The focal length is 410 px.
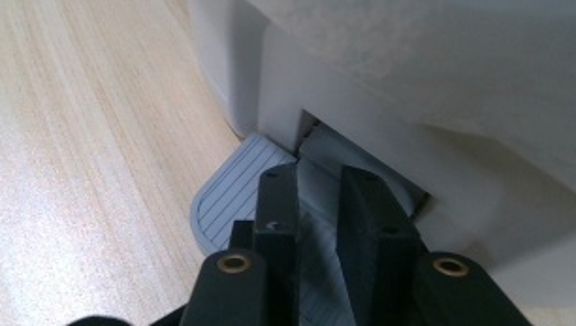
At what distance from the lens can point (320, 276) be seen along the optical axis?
0.306 ft

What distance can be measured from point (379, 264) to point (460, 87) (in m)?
0.037

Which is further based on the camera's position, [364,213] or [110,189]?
[110,189]

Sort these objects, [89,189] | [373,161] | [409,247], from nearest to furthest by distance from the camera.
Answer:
[409,247] < [373,161] < [89,189]

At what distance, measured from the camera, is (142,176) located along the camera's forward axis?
0.127 metres

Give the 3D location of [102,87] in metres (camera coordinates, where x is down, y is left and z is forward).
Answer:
(-0.026, 0.065, 0.140)

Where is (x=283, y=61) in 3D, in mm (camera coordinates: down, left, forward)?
(-20, 1, 79)

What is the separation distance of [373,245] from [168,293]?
67 mm

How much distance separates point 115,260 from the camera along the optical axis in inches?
4.46

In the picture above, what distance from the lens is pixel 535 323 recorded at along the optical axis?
0.332 feet

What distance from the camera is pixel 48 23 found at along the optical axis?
0.495 feet

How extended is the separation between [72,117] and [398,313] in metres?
0.117

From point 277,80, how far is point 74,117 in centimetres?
8.2

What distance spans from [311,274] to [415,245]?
31 mm

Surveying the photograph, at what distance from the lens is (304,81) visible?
80mm

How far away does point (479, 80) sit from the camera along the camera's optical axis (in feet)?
0.132

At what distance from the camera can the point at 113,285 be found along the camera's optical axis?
0.362 ft

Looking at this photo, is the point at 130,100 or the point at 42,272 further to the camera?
the point at 130,100

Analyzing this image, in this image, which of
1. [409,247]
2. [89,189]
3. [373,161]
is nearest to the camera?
[409,247]

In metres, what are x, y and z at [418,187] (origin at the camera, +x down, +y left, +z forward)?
(0.005, -0.028, 0.089)

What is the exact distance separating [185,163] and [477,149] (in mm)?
92

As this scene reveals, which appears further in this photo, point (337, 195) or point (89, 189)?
point (89, 189)

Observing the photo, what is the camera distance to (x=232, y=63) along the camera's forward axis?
0.099 m
